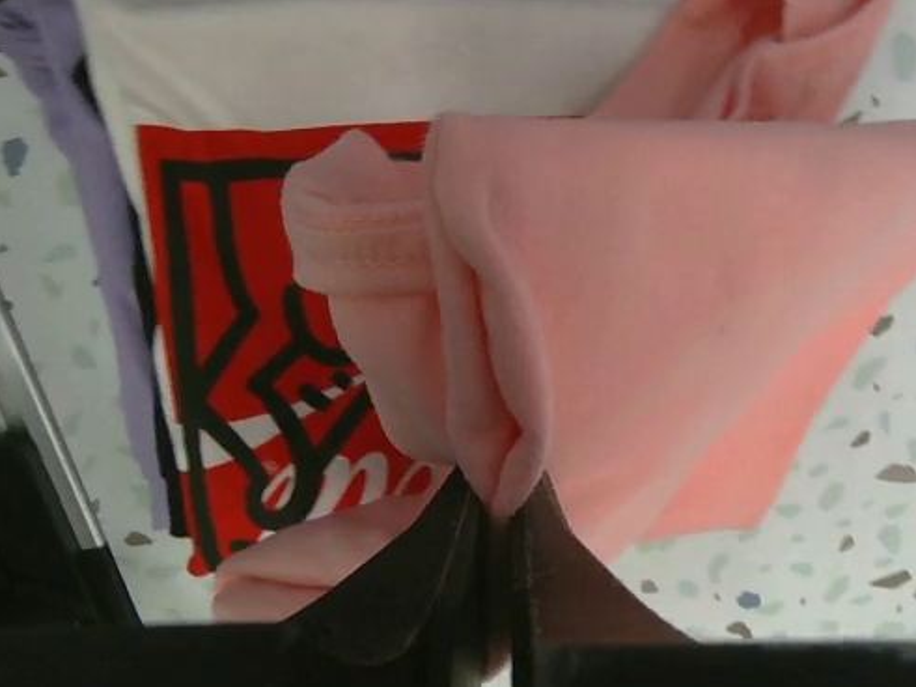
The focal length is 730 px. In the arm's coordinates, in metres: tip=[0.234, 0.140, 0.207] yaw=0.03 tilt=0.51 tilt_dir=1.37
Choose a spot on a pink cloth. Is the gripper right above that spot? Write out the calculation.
Pink cloth: at (624, 299)
Spot straight below the gripper: (462, 269)
Offset right in the picture: about 0.029 m
Offset up in the picture: about 0.032 m (measured in the arm's xy plane; from this camera angle, the point appears below the landing spot)
Picture right, in the arm's axes = (cos(yaw), sin(yaw)) = (cos(0.03), sin(0.03)) = (1.000, 0.030)
Picture up, in the arm's axes = (-sin(yaw), cos(yaw)) = (-0.030, 1.000)
Move = offset right * picture right + offset up * picture up = 0.029 * (1.000, 0.030) + 0.032 * (-0.030, 1.000) = (0.028, 0.033) m
New position = tip + move = (0.234, 0.140) + (0.028, 0.033) = (0.262, 0.173) m
Distance to move = sqrt(0.028^2 + 0.033^2) = 0.043 m
Lined up (within 0.02 m)? 0.043 >= 0.02, so no
